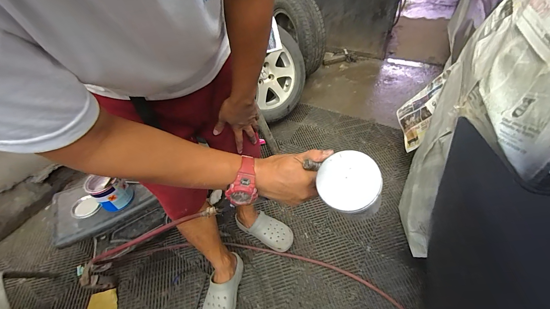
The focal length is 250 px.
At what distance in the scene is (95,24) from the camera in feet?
0.77

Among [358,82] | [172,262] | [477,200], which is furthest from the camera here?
[358,82]

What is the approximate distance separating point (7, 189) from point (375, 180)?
6.157 ft

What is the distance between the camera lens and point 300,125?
62.90 inches

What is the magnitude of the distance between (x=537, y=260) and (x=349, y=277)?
0.66 meters

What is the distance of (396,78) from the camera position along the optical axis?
191.7cm

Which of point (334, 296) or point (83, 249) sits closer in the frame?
point (334, 296)

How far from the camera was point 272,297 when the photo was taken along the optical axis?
0.92 metres

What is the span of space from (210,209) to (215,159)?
201 mm

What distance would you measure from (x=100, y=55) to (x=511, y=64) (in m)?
0.65

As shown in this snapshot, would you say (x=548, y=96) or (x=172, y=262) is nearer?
(x=548, y=96)

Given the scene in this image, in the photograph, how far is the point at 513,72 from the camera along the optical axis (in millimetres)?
441

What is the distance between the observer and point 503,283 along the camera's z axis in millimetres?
415

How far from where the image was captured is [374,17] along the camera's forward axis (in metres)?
1.95

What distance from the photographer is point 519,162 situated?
0.36 metres

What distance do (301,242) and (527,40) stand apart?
0.91 meters

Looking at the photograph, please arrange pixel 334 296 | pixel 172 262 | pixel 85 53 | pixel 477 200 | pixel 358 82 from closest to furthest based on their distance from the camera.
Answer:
1. pixel 85 53
2. pixel 477 200
3. pixel 334 296
4. pixel 172 262
5. pixel 358 82

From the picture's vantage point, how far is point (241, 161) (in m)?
0.41

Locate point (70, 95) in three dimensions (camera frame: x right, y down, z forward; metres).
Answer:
(-0.207, -0.060, 0.248)

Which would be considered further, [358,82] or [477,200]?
[358,82]

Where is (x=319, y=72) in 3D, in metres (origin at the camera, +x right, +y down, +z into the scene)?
(0.385, -0.699, 2.104)

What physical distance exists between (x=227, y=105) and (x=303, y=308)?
30.44 inches

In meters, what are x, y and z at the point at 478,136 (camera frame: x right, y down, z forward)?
(0.421, -0.037, 0.508)
